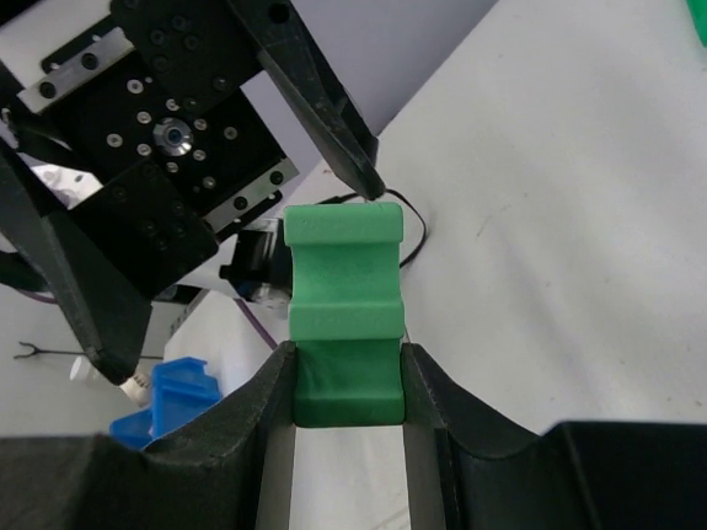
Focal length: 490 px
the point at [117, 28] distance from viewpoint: 18.2 cm
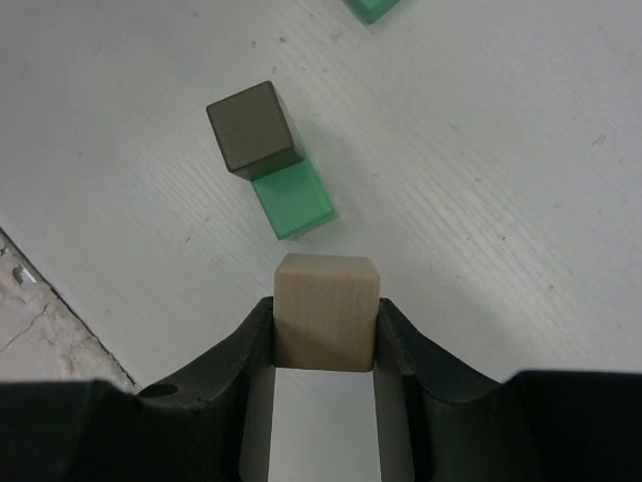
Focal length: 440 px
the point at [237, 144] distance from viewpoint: 17.3 cm
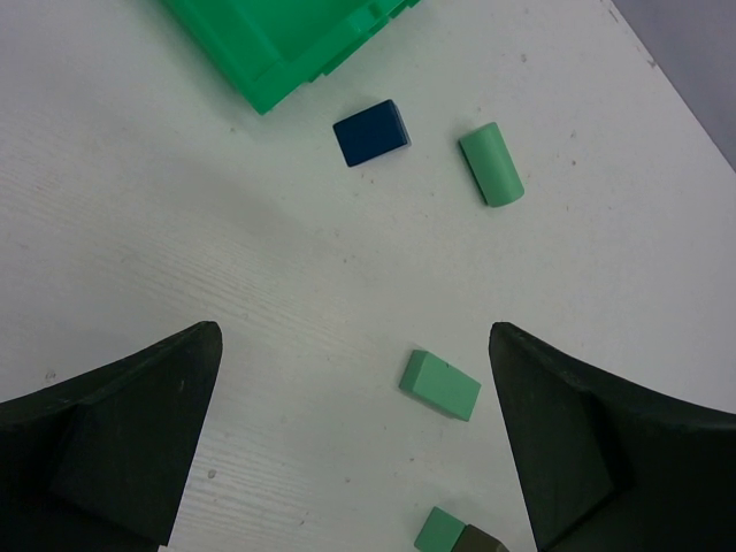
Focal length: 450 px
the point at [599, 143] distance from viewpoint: 45.1 cm
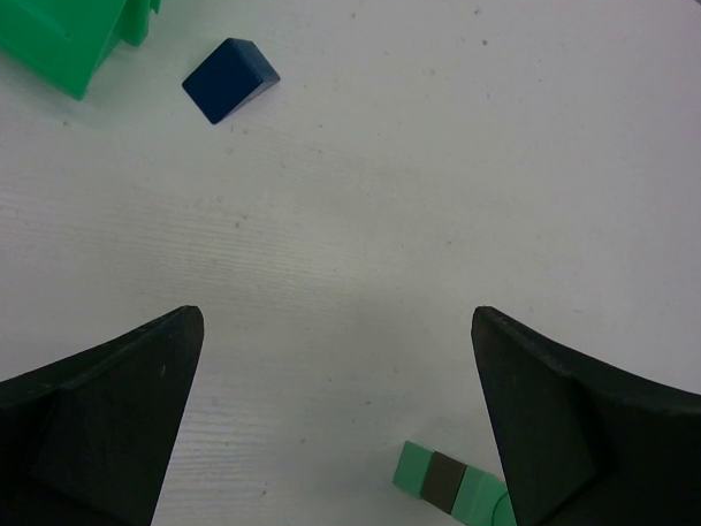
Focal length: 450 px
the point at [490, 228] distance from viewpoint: 36.4 cm
